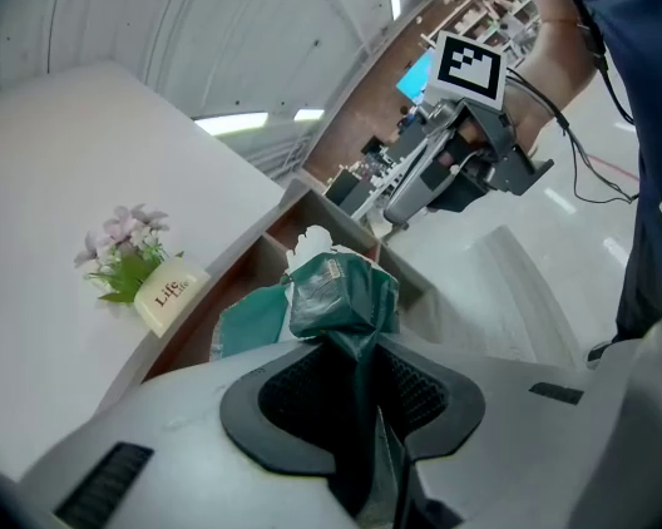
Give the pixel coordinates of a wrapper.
[344, 297]
